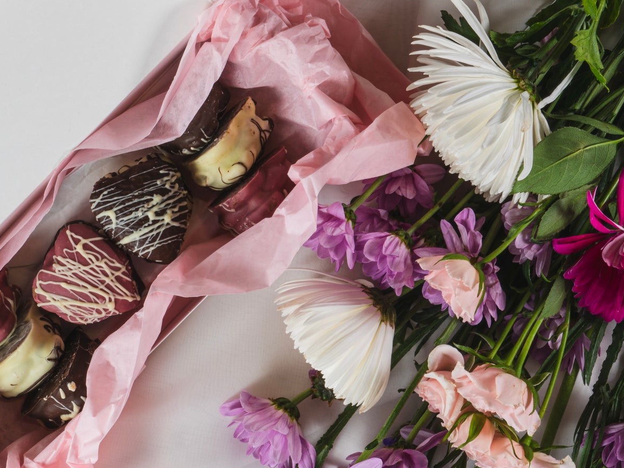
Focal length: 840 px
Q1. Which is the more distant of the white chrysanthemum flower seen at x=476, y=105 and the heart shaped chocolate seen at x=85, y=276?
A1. the heart shaped chocolate

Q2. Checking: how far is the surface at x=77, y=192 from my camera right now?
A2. about 418 millimetres

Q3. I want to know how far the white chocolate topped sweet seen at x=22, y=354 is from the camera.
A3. about 395 millimetres

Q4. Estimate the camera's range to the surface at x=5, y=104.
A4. about 348 millimetres

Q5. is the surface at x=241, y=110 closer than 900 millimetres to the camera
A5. yes

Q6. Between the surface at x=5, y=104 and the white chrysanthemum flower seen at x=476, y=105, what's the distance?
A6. about 191 millimetres

